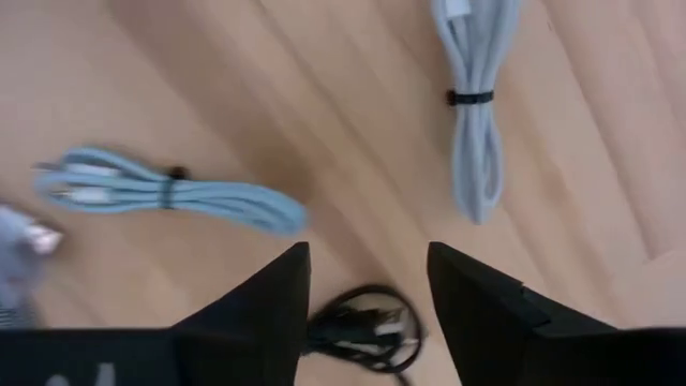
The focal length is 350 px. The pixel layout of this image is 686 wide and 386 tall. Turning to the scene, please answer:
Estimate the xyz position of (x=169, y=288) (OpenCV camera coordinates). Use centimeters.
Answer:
(-8.7, 4.8, 17.7)

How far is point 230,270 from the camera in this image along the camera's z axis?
17.4 cm

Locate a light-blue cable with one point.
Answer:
(172, 193)

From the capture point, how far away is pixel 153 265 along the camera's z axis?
0.173 m

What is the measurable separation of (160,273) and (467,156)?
15.8 centimetres

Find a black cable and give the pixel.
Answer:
[362,328]

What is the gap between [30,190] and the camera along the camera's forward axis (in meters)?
0.160

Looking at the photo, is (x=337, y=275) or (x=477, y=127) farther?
(x=337, y=275)

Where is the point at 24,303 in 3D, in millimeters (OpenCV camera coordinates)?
(-162, 56, 177)

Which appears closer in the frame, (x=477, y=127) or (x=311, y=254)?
(x=477, y=127)

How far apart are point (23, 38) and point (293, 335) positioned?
0.164m

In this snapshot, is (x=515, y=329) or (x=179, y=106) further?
(x=179, y=106)

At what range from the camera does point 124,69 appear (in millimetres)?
145

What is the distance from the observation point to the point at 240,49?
5.62 inches

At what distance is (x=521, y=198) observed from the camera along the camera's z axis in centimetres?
16.5

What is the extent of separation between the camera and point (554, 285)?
180 millimetres

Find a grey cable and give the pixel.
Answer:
[475, 102]

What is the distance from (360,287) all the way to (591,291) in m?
0.122

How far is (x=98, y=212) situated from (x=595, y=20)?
235mm

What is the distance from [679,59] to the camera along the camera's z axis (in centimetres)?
14.7
